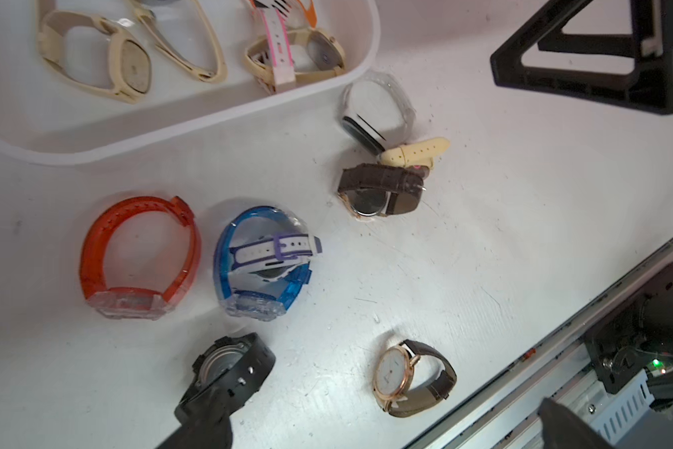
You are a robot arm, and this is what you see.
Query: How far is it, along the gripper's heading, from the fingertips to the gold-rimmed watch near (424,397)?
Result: 13 centimetres.
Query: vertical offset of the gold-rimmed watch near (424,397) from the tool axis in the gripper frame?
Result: 16 centimetres down.
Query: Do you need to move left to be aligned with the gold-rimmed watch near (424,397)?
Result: Nope
